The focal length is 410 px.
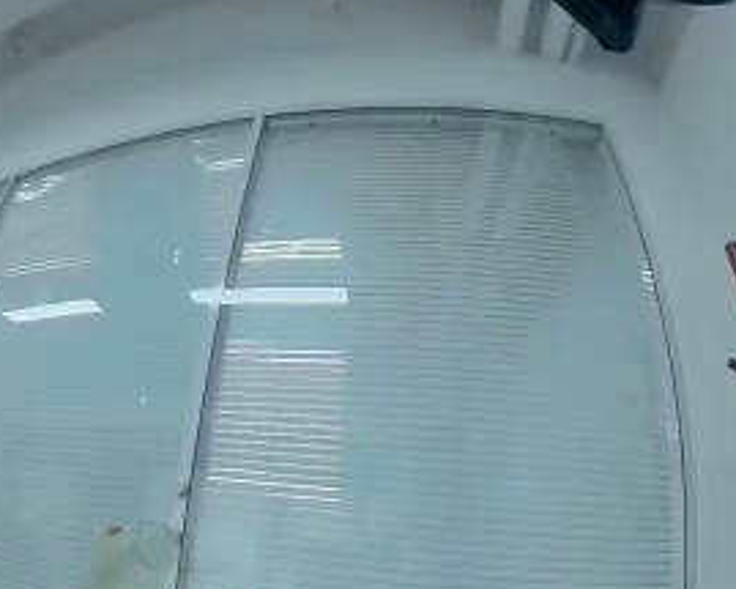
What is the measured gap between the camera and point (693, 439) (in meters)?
0.77

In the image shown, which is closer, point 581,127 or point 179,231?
point 179,231

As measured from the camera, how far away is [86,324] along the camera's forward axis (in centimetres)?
98.3

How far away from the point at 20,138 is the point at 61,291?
1061mm

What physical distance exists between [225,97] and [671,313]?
147.1 centimetres

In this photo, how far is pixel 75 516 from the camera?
0.70 meters

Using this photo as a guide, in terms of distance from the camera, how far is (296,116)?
1339 millimetres

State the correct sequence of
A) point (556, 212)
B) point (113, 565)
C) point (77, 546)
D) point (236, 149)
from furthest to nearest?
point (236, 149), point (556, 212), point (77, 546), point (113, 565)

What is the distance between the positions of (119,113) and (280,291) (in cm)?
112.5

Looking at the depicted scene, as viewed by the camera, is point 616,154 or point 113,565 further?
point 616,154

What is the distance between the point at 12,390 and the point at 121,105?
46.08 inches

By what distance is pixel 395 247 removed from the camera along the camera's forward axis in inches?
41.31

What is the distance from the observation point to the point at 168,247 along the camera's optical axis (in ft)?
3.60

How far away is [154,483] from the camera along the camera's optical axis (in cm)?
74.5

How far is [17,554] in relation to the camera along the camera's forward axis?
25.32 inches

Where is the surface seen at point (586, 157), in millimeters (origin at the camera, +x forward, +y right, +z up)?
(1234, 637, 431)

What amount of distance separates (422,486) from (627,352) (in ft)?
1.86

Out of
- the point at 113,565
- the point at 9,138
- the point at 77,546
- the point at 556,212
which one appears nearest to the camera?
the point at 113,565

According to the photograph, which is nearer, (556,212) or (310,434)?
(310,434)

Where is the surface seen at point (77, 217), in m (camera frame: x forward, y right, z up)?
(1.216, -0.916, 0.312)

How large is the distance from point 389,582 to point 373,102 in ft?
4.34

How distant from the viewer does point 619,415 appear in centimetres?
80.9

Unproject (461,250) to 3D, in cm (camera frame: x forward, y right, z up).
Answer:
(103.9, 22.2, 10.9)
